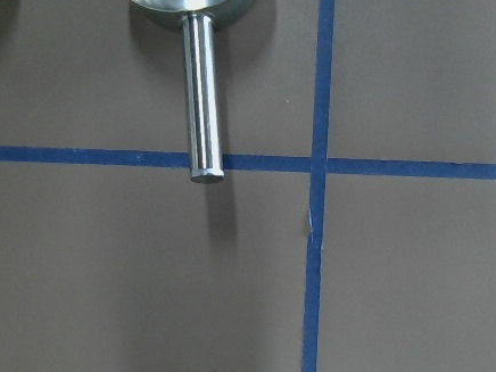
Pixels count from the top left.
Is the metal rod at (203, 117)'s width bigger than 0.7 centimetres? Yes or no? yes
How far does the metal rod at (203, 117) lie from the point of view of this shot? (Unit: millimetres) about 292 millimetres
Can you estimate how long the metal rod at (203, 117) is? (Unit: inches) about 3.9 inches
